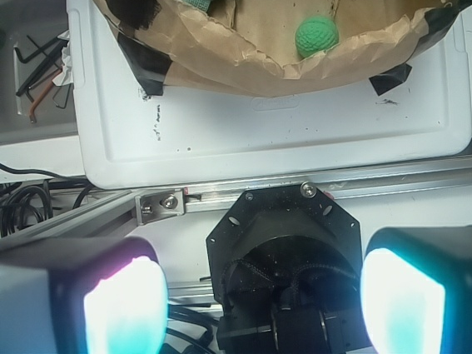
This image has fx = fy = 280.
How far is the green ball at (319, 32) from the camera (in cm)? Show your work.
True size ≈ 4.0 cm
Opposite edges: (294, 42), (336, 27)
Size in the image = √((336 − 294)² + (42 − 27)²) = 45 px
Depth = focal length × true size ÷ size in the image = 280 × 4.0 ÷ 45 = 24.9 cm
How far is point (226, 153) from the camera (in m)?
0.289
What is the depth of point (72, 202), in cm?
30.7
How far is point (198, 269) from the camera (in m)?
0.310
